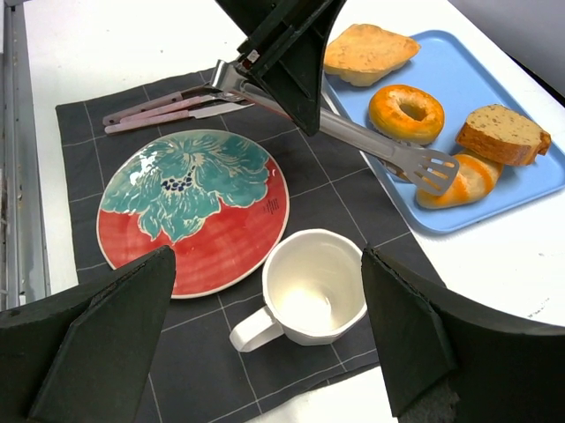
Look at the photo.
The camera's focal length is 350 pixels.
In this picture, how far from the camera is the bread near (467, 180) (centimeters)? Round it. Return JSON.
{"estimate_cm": 39}
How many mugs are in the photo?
There is one mug.
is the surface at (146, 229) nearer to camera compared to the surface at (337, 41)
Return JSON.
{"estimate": true}
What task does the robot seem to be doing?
Serving baked goods with tongs
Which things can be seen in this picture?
Floral plate, white mug, cutlery, dark placemat, tongs, blue tray, bread items, robot grippers
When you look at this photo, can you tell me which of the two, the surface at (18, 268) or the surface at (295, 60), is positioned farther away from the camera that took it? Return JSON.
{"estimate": "surface at (18, 268)"}
